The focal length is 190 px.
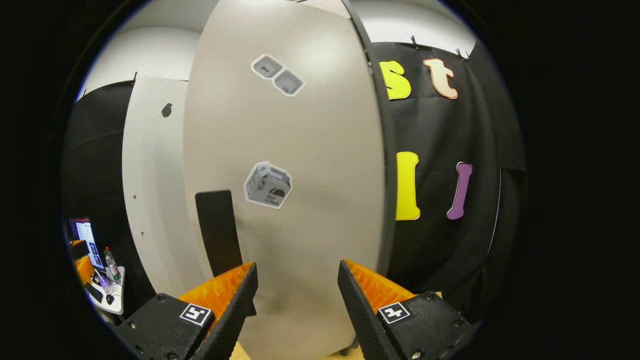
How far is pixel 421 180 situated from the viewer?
29.40 inches

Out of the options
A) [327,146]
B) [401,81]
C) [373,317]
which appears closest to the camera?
[373,317]

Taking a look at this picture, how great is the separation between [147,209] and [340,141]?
45.1 cm

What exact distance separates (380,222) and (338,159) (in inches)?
5.07

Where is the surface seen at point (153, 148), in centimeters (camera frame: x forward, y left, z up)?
(29.5, 38.9, 10.6)

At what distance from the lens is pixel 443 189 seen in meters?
0.713

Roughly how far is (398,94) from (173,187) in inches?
38.76

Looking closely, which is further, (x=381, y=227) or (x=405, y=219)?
(x=405, y=219)

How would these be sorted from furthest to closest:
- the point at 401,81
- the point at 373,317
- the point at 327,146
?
the point at 401,81, the point at 327,146, the point at 373,317

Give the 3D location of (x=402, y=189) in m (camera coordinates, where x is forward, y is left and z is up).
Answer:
(0.777, -0.375, -0.039)

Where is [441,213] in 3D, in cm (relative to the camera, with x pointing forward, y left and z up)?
(72.2, -59.7, -15.4)

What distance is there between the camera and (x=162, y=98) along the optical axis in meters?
0.307

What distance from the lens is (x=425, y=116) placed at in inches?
27.96

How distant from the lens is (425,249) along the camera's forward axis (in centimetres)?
75.1

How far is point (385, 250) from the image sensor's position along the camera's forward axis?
0.916ft

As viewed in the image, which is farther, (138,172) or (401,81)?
(401,81)

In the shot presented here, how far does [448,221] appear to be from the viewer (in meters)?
0.709

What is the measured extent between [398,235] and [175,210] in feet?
2.910

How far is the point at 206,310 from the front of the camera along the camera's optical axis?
0.053 metres

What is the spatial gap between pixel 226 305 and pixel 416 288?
111.3 cm

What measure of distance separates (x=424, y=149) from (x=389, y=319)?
0.848 m

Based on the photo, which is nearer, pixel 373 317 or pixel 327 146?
pixel 373 317

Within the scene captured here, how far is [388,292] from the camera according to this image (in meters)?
0.088
